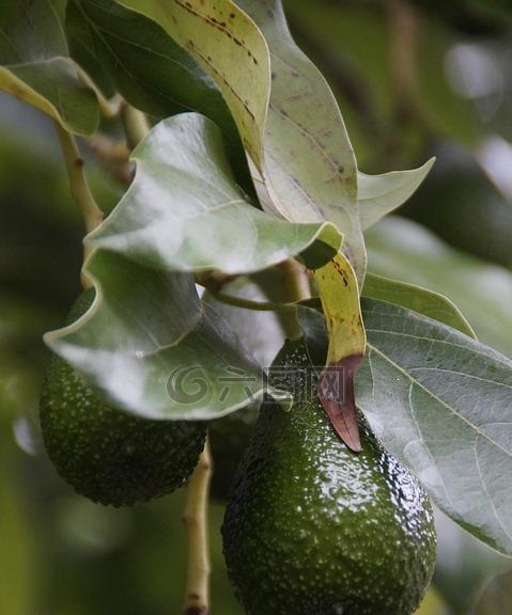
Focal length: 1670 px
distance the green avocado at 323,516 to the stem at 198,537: 0.10 m.
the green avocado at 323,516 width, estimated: 0.07 m.
